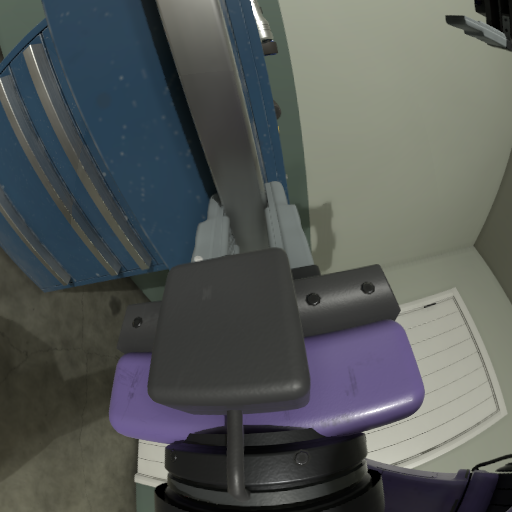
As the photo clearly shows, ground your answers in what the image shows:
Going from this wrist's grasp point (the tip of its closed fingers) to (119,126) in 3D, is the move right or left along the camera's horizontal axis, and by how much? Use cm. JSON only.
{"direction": "left", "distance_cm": 8.0}

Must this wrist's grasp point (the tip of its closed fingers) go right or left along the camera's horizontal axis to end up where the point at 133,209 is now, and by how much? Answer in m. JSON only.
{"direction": "left", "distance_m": 0.088}

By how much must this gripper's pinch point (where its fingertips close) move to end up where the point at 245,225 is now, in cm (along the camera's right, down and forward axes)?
(-0.2, 1.6, -1.8)

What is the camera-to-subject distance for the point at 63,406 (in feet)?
1.938

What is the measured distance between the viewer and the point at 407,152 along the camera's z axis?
2.756 ft

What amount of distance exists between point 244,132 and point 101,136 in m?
0.099

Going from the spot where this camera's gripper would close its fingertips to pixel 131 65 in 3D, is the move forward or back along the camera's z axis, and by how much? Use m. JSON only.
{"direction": "back", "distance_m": 0.066}

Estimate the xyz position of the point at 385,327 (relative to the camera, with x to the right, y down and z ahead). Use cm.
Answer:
(3.6, 2.0, 5.7)

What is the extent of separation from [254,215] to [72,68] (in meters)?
0.151

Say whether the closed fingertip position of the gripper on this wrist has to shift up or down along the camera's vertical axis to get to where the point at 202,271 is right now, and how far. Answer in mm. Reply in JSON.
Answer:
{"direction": "down", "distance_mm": 38}

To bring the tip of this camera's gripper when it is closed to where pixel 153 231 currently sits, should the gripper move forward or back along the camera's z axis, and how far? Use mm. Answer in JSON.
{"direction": "forward", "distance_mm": 22}

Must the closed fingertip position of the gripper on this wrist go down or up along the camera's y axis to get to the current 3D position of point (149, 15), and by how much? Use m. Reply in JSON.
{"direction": "up", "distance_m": 0.093}

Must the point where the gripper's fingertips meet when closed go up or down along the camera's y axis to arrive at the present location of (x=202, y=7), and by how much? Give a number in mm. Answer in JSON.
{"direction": "up", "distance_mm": 63}

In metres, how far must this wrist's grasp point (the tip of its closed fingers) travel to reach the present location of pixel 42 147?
0.517

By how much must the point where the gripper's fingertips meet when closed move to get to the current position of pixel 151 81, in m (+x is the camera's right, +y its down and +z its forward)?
(-0.054, -0.064, -0.056)

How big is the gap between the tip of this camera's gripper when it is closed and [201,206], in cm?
3.6

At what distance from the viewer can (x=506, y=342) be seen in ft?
2.593

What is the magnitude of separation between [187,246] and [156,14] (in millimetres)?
170

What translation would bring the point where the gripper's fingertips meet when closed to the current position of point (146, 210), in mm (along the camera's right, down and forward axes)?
(-78, 0, 8)

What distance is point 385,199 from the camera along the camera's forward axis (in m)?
1.027
